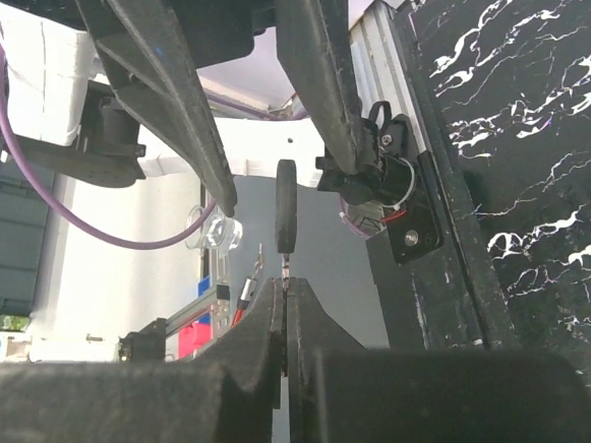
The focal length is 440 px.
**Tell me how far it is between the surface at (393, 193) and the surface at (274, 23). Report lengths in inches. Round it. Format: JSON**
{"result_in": 15}

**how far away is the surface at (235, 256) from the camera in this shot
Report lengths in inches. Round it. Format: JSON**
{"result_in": 35}

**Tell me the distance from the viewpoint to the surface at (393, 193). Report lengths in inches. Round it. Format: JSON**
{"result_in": 21}

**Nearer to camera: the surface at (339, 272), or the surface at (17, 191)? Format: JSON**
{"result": "surface at (339, 272)"}

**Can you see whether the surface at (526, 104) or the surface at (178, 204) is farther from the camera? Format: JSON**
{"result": "surface at (178, 204)"}

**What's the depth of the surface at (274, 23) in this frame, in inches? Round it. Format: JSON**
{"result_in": 7}

